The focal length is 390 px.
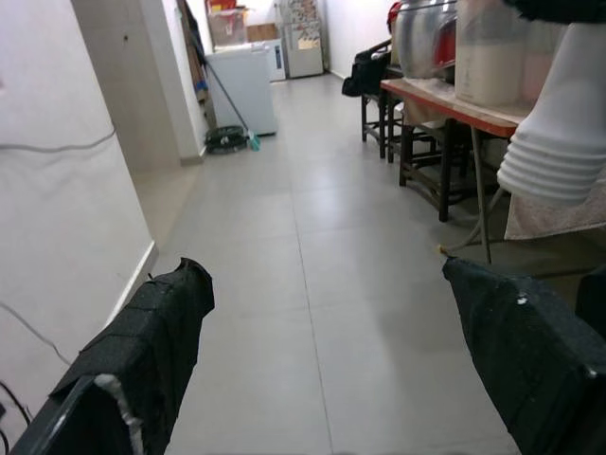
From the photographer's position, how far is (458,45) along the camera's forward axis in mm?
889

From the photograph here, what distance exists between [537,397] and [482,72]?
2.927ft

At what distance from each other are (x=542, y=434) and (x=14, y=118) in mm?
1149

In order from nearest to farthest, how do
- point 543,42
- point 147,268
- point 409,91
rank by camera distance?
point 543,42, point 409,91, point 147,268

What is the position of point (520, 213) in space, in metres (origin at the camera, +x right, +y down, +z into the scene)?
(0.414, -0.025, 0.743)

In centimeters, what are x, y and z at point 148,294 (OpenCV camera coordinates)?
(-3.3, 1.4, 8.2)

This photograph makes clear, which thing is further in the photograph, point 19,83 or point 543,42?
point 19,83

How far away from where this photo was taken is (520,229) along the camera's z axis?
75.9 centimetres

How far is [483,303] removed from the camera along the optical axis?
8.7cm

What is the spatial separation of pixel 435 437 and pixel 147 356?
3.258 feet

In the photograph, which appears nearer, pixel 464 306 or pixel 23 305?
pixel 464 306

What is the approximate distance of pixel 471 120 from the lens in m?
0.806

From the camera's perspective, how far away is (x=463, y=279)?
0.097 m

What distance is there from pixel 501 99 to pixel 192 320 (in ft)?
2.796

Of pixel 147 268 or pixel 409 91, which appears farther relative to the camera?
pixel 147 268

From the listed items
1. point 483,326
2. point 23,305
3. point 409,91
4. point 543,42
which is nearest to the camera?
point 483,326

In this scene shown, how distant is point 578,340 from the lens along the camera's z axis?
6.4cm

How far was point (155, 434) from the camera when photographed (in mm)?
71

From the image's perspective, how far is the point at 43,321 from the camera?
0.932 m

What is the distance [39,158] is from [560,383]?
118.1 cm

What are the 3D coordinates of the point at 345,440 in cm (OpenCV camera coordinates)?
(9.3, 50.4, 91.0)

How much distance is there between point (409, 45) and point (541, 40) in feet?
2.021

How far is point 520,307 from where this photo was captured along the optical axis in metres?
0.074
